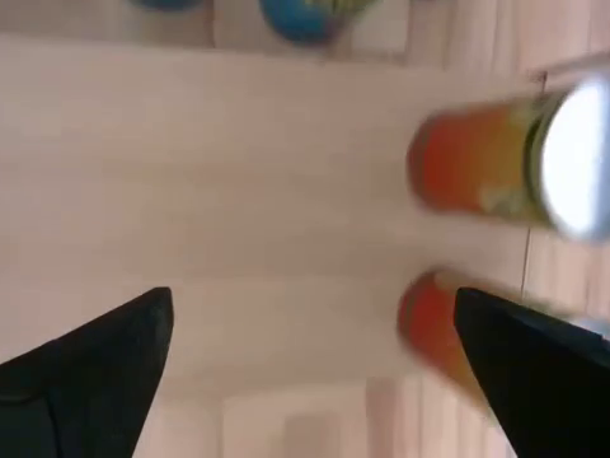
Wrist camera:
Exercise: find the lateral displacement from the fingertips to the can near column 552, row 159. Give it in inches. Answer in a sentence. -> The sideways correction needed to align the end effector with the can near column 552, row 159 is 3.8in right.
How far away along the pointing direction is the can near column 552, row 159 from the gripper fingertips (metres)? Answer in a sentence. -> Moving straight along its axis, the tool tip reaches the level of the can near column 552, row 159 after 0.066m.
